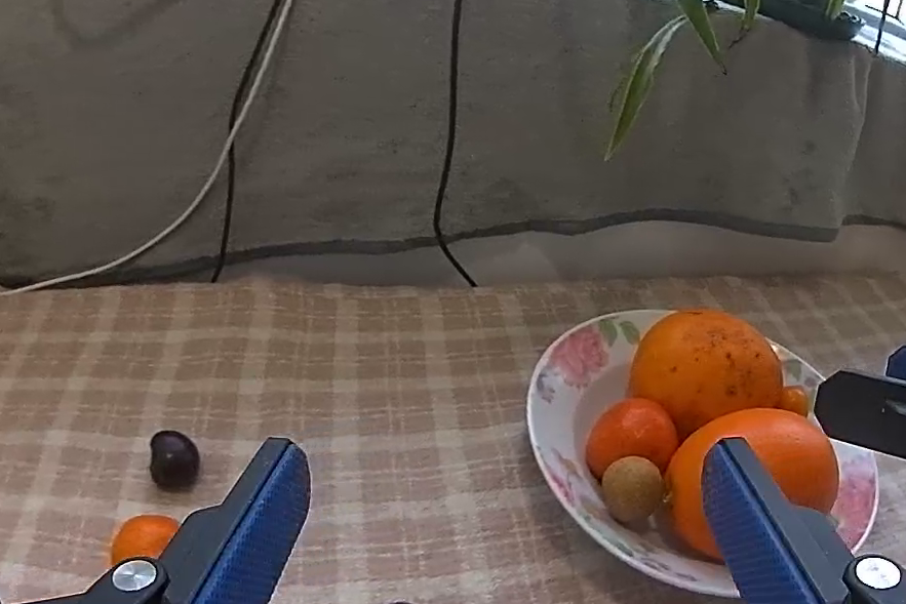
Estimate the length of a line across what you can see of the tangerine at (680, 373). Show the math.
True size ≈ 7.2 cm
Opposite edges: (629, 391), (770, 344)
Apparent size = √((770 − 629)² + (391 − 344)²) = 149 px
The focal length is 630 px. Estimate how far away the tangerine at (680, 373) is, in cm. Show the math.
Depth = focal length × true size ÷ apparent size = 630 × 7.2 ÷ 149 = 30.4 cm
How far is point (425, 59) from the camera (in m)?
0.337
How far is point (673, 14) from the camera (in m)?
0.353
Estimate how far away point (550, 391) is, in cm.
29.0
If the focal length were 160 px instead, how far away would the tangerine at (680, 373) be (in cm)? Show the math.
Depth = focal length × true size ÷ apparent size = 160 × 7.2 ÷ 149 = 7.7 cm
